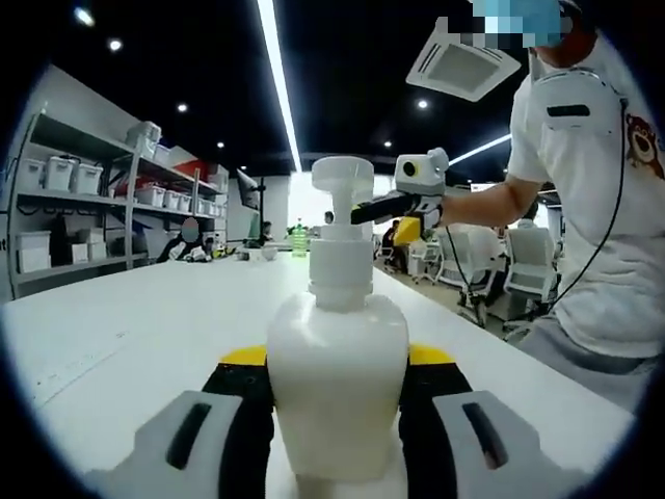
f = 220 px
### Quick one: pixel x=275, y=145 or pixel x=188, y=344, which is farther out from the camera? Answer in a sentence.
Out of pixel x=188, y=344 and pixel x=275, y=145, the one further from the camera is pixel x=275, y=145.

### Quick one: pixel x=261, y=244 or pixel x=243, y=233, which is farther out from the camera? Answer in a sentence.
Out of pixel x=243, y=233 and pixel x=261, y=244, the one further from the camera is pixel x=243, y=233.

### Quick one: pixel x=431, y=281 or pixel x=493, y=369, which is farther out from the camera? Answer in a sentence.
Out of pixel x=493, y=369 and pixel x=431, y=281, the one further from the camera is pixel x=431, y=281.

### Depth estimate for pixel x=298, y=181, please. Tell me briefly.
The photo places pixel x=298, y=181 at a depth of 19.9 feet.

